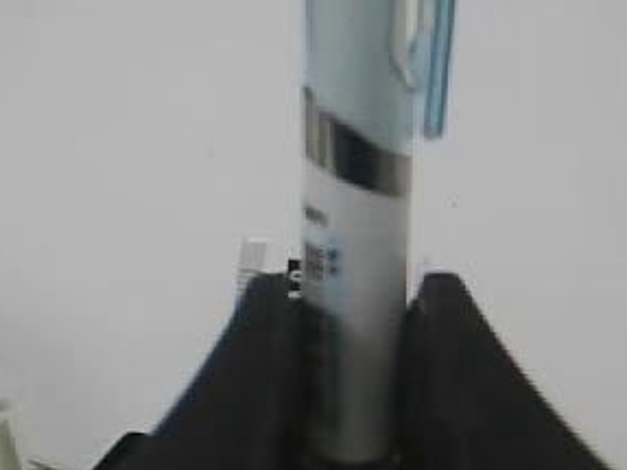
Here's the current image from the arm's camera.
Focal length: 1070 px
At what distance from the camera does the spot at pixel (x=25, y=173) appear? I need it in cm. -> about 50.2 cm
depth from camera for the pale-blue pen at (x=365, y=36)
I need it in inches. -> about 3.8 in
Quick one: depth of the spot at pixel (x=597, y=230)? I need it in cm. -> about 43.6 cm
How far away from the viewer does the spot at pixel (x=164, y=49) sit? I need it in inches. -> about 24.6 in
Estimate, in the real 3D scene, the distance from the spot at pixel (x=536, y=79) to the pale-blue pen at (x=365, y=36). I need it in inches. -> about 19.1 in
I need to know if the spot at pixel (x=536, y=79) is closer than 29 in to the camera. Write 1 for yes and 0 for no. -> 1
